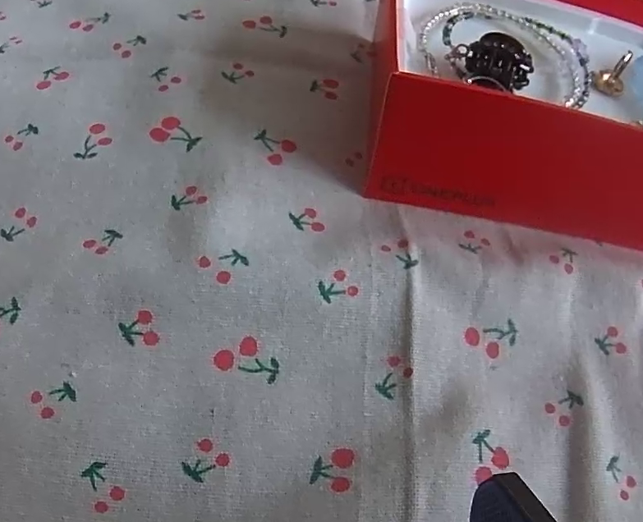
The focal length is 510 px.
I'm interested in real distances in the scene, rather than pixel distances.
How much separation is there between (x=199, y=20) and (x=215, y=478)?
0.625ft

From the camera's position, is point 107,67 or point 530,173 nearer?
point 530,173

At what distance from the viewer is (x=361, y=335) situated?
18.0cm

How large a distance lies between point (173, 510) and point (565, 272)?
150mm

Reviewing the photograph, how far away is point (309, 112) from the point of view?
22.6cm

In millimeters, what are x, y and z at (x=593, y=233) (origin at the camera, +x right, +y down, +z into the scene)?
(98, -11, 201)

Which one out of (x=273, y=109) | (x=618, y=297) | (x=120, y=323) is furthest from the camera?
(x=273, y=109)

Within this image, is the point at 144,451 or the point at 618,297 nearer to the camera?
the point at 144,451

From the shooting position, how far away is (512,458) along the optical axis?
6.54 inches

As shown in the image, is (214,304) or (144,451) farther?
(214,304)

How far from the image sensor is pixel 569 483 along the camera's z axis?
6.43 inches

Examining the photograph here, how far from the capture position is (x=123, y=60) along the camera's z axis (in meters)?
0.229

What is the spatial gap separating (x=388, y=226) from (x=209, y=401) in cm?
8.3

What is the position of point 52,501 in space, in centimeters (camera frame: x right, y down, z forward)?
(-7.2, 6.7, 14.5)

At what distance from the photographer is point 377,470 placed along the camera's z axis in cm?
16.0

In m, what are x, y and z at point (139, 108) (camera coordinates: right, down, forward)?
(-0.067, -0.058, 0.214)

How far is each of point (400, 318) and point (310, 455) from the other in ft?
0.167

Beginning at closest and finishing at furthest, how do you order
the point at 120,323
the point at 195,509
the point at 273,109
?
the point at 195,509 < the point at 120,323 < the point at 273,109

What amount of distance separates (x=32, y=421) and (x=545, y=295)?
168mm

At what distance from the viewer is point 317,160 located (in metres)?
0.213

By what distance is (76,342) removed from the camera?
0.550 feet

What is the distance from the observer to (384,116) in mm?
174

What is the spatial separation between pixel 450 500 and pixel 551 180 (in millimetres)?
101
